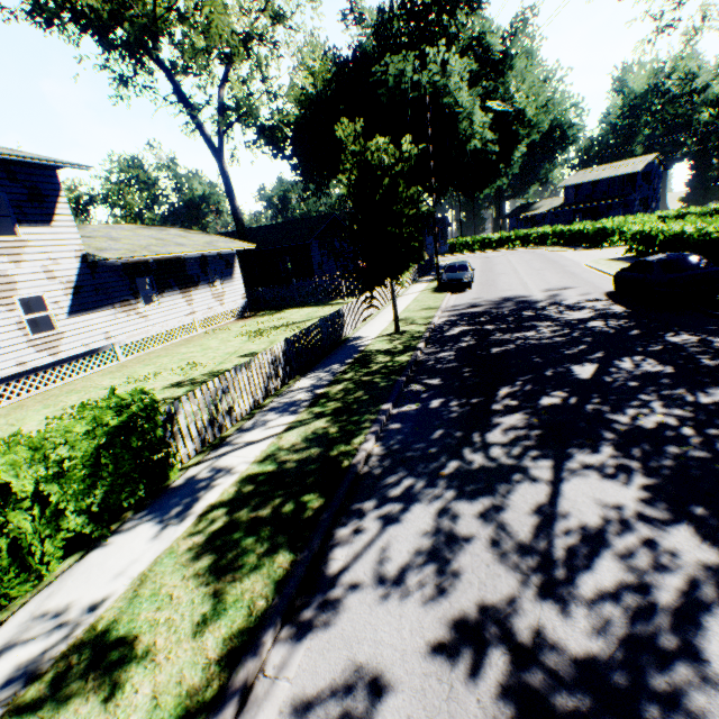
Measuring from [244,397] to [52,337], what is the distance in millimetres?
10551

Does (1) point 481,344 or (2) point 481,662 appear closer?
(2) point 481,662

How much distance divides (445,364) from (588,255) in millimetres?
27838

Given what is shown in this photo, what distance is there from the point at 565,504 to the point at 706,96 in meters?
113

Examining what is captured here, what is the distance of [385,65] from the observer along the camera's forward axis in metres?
31.8

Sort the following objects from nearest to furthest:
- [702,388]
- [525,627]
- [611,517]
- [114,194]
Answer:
1. [525,627]
2. [611,517]
3. [702,388]
4. [114,194]

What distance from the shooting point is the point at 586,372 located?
8672 mm

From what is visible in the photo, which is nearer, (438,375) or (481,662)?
(481,662)

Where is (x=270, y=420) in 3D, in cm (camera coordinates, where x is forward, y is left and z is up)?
(835, 207, -142)

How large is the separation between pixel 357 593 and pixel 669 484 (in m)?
4.43

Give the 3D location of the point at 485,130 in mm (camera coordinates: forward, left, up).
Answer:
(32219, -11327, 20489)

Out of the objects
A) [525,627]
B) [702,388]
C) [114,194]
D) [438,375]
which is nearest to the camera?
[525,627]

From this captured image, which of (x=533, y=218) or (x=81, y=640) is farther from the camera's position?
(x=533, y=218)

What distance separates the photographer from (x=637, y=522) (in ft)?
14.4

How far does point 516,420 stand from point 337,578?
4549 mm

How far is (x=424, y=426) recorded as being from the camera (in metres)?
7.35

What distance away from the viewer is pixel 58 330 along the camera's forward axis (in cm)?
1419

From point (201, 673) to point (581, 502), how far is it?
479 centimetres

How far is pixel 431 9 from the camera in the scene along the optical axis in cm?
3384

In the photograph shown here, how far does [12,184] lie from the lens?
42.4ft

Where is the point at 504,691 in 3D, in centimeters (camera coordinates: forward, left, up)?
(300, -121, -277)

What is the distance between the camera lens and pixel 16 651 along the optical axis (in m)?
3.83

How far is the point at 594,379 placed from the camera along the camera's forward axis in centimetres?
827
